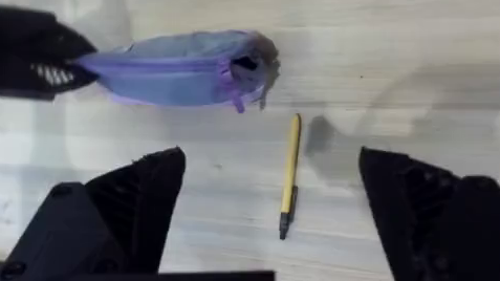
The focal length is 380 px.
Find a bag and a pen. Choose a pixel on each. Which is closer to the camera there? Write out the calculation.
Bag: pixel (202, 67), depth: about 36.7 cm
Pen: pixel (288, 203), depth: about 44.1 cm
Compare the depths: 36.7 < 44.1
Closer to the camera: bag
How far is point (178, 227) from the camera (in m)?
0.494
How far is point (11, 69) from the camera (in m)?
0.370
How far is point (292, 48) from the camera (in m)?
0.437
